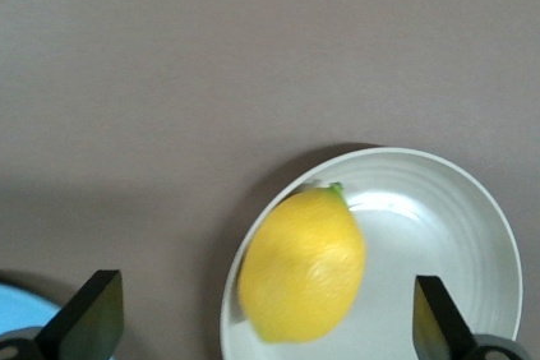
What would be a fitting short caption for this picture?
A lemon on a pale plate
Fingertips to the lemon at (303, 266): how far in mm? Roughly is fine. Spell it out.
eighty-four millimetres
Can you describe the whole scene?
A yellow lemon with a green tip rests on a pale round plate on a plain greyish-brown surface. Part of a blue object shows at the lower left. Two dark gripper fingers reach in from the bottom of the view.
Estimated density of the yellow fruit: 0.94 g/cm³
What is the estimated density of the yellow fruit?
The yellow fruit's estimated density is 0.94 g/cm³.
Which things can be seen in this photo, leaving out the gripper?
lemon, pale plate, part of a blue object
